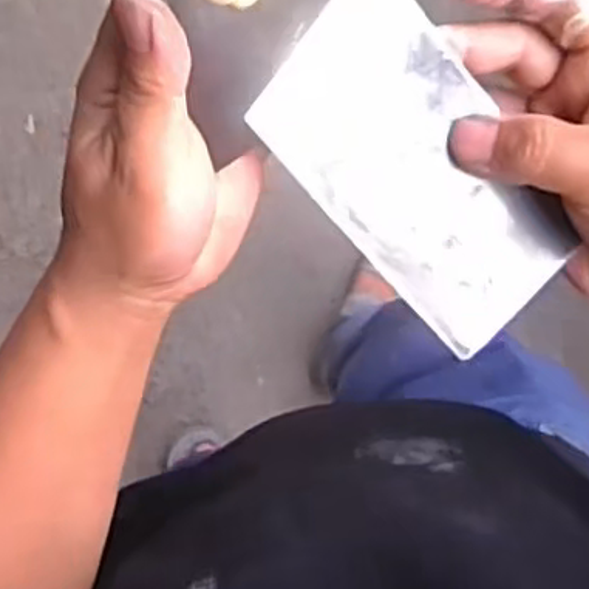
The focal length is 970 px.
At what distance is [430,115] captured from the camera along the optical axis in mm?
360

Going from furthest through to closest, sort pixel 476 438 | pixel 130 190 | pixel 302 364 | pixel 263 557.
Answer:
pixel 302 364, pixel 476 438, pixel 263 557, pixel 130 190

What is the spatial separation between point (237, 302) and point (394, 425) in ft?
3.193

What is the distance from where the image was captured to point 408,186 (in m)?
0.363

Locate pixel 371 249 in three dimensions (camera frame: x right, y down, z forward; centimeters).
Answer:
(2.8, -1.7, 36.1)

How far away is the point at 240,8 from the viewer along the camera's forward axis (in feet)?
0.987

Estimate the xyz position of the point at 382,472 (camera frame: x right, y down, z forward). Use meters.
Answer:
(0.035, 0.071, 0.398)

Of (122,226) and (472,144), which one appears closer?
(122,226)

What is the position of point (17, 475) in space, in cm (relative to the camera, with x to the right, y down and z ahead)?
(-10.1, 6.6, 34.9)

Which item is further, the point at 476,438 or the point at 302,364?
the point at 302,364

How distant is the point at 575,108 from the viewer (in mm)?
367

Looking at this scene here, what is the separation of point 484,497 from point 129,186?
197mm

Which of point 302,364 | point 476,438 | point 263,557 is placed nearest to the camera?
point 263,557

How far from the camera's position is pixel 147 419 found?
1.407m

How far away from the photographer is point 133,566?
0.413m

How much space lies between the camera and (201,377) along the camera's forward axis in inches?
55.71

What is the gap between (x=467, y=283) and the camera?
372 mm

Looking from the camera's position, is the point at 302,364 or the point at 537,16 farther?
the point at 302,364

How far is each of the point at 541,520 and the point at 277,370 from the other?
1032 mm

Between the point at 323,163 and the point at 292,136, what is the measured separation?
0.051ft

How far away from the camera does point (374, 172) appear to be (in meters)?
0.358

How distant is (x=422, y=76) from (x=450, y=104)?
1.5cm

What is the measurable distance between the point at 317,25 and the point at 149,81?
0.080 m
